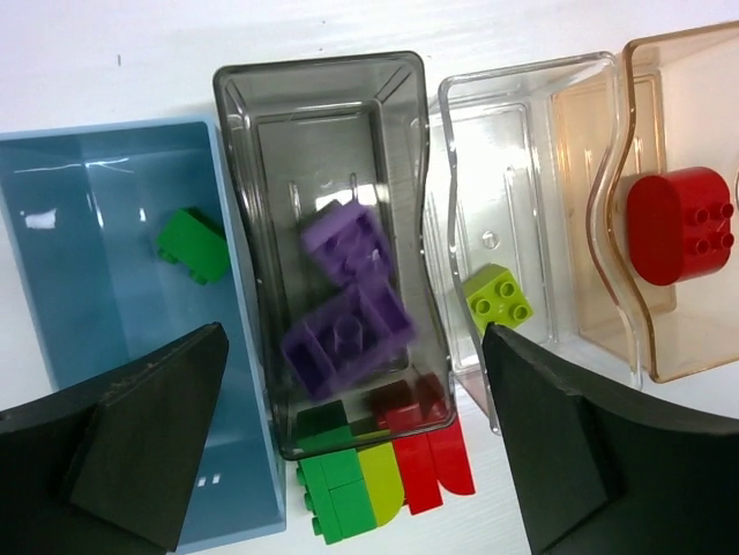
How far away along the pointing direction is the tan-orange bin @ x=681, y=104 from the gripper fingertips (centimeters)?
17.0 centimeters

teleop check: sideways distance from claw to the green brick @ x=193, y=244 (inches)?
Left 2.8 inches

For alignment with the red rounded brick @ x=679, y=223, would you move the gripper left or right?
Right

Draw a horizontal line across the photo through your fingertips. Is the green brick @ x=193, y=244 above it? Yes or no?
Yes

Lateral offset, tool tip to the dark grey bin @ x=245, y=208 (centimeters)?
Left 4.7 centimeters

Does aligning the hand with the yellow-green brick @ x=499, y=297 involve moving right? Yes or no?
Yes

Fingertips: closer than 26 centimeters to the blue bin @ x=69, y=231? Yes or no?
Yes

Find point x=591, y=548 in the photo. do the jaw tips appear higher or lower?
Higher

